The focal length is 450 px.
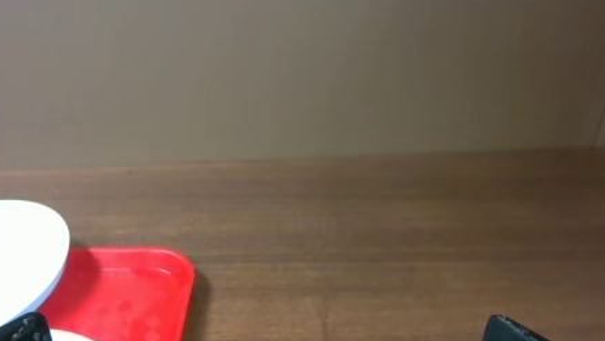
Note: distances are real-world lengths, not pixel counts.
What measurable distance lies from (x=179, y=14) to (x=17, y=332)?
51.6cm

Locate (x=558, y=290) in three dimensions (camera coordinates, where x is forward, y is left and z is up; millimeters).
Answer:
(388, -212, -100)

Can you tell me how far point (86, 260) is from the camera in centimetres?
39.2

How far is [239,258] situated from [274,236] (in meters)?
0.049

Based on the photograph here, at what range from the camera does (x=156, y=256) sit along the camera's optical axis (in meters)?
0.390

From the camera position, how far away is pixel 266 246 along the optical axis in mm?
437

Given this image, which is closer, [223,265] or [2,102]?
[223,265]

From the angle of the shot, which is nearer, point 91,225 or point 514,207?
point 91,225

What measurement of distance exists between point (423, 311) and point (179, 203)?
292 mm

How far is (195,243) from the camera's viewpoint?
440 millimetres

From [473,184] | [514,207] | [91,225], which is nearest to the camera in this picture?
[91,225]

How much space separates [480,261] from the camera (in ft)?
1.390

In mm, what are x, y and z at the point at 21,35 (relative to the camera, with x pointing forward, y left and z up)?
(520, 346, 166)

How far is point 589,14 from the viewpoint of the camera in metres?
0.598

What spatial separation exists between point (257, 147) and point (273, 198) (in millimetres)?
119

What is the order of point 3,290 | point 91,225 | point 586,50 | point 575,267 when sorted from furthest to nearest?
point 586,50, point 91,225, point 575,267, point 3,290

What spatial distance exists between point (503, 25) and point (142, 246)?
1.686 feet

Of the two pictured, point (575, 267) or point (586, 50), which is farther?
point (586, 50)

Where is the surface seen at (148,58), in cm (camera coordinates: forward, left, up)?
(55.2, 19.6, 14.1)

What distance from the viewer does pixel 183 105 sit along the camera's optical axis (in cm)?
58.4

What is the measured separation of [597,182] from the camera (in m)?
0.572

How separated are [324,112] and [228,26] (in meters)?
0.169

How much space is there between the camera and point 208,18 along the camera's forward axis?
54.0cm
